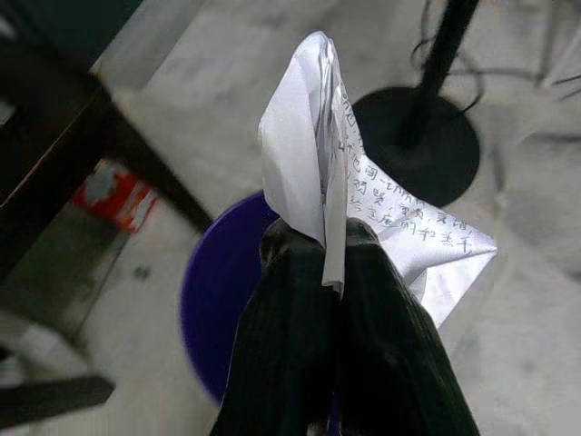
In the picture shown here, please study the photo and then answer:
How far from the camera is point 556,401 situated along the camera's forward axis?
0.597 m

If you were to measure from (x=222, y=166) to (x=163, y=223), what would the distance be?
173mm

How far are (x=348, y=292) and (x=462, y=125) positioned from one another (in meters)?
0.802

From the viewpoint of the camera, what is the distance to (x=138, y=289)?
74.0 centimetres

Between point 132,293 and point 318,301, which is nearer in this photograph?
point 318,301

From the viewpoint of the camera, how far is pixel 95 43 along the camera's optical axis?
875mm

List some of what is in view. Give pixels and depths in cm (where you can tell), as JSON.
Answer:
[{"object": "purple bin", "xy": [213, 301]}, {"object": "crumpled paper", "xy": [363, 194], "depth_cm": 11.6}]

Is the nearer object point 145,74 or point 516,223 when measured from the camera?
point 516,223

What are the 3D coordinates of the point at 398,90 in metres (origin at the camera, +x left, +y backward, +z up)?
(-0.235, -0.794, 0.274)

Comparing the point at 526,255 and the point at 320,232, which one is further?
the point at 526,255

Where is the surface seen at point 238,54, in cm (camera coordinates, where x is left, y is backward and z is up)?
(12.1, -87.1, 38.6)

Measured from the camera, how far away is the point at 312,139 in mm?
76

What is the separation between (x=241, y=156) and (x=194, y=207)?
205 mm

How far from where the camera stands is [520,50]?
32.46 inches

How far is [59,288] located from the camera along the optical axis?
30.05 inches

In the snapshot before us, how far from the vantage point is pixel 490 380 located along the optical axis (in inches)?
24.11

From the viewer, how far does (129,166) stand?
448mm
